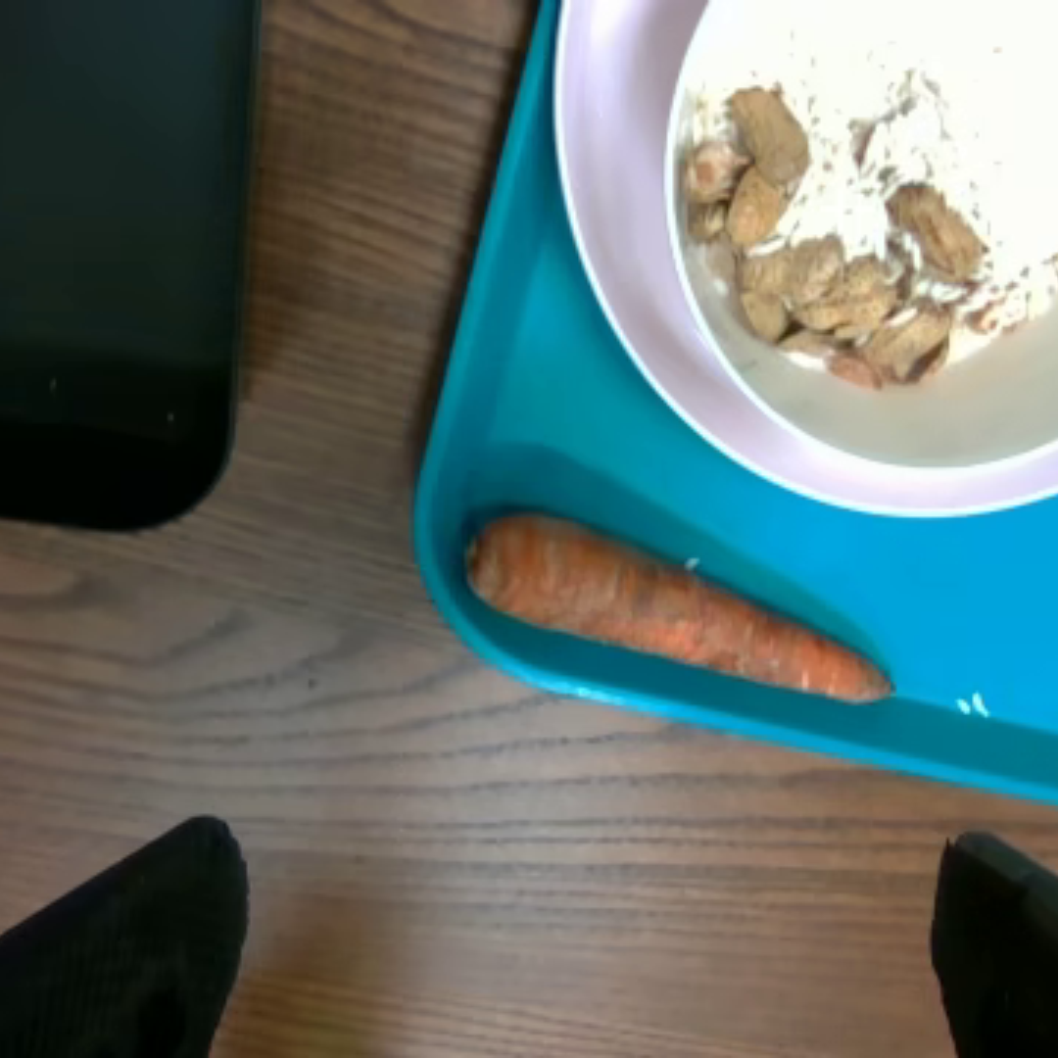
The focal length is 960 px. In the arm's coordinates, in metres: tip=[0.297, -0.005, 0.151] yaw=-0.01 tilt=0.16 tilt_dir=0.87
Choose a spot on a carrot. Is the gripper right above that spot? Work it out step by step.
Carrot: pixel (562, 577)
Where the gripper would land: (526, 462)
Gap right in the image ≈ 0.007 m
Gap up in the image ≈ -0.021 m
Image right, in the arm's axes = (cos(yaw), sin(yaw)) = (cos(-0.01), sin(-0.01)) = (1.000, -0.010)
Image up, in the arm's axes = (-sin(yaw), cos(yaw)) = (0.010, 1.000)
Move = gap right × image right + gap up × image up = 0.007 × (1.000, -0.010) + (-0.021) × (0.010, 1.000) = (0.007, -0.021) m
Goal = tip + move = (0.297, -0.005) + (0.007, -0.021) = (0.304, -0.026) m
Length of the move = √(0.007² + (-0.021)²) = 0.022 m
Lined up (within 0.02 m)? 0.022 ≥ 0.02, so no
